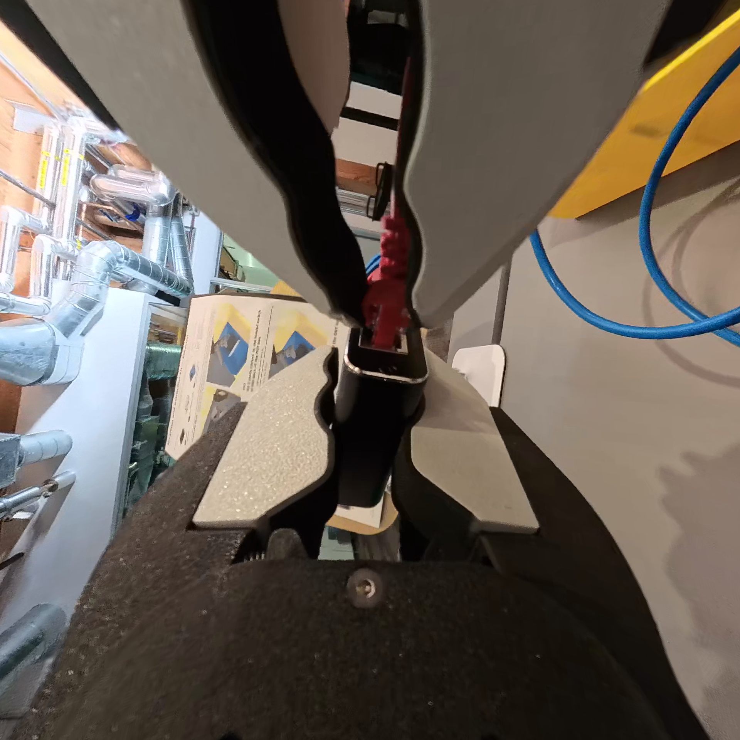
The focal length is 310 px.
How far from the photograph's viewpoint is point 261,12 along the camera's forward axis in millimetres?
39

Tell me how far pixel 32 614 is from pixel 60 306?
7.497ft

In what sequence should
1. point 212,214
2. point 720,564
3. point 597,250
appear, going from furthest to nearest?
point 597,250, point 720,564, point 212,214

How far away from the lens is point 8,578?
7.741 ft

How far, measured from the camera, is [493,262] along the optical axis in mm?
53

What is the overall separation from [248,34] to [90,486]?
3.393 m

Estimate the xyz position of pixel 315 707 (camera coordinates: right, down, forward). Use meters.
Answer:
(-0.007, 0.042, 0.038)

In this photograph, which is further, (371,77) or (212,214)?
(371,77)

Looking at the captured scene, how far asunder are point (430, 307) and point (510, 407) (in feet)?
1.280

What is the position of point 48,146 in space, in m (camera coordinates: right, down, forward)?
(-2.308, -1.608, 2.231)

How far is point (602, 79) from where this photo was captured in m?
0.031

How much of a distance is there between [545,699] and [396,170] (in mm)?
73

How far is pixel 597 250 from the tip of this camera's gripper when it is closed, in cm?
30.1

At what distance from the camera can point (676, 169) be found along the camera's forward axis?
0.790 ft

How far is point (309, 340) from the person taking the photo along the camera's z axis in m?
0.440

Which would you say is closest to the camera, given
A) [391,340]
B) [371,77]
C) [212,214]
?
[212,214]

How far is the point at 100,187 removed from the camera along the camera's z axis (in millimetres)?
2651

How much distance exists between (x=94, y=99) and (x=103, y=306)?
3.179m

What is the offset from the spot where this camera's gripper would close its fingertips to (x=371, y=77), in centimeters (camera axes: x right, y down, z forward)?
(1.3, -191.1, 189.2)

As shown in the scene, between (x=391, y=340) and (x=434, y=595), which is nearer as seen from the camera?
(x=434, y=595)

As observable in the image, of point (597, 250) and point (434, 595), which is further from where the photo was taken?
point (597, 250)

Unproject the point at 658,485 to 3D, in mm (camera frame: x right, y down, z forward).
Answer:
(210, 84, 226)

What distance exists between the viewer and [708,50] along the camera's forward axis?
0.146 m

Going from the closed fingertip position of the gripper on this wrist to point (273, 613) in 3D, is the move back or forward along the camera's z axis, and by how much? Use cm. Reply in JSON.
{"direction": "back", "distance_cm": 9.8}

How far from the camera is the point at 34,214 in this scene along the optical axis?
87.96 inches

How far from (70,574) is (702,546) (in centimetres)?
370.3

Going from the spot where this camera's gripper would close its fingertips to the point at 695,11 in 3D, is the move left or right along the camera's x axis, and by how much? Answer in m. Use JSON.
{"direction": "right", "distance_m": 0.029}
